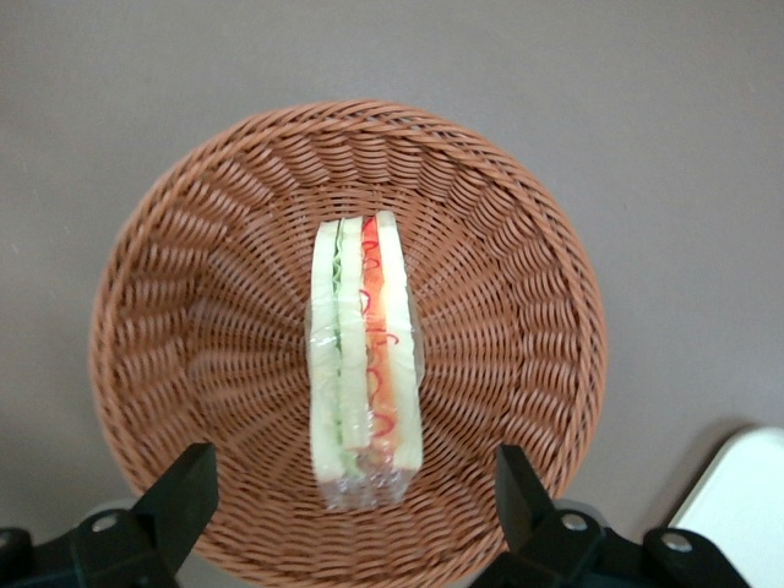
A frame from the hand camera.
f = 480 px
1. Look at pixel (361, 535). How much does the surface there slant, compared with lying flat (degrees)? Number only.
55
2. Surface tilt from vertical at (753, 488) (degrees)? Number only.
88
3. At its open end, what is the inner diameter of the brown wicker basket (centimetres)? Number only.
26.7
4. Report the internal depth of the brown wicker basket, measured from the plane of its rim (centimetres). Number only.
4.6
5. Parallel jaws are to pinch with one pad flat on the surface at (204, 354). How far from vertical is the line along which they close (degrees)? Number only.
6
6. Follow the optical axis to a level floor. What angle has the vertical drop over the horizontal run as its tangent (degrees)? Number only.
84
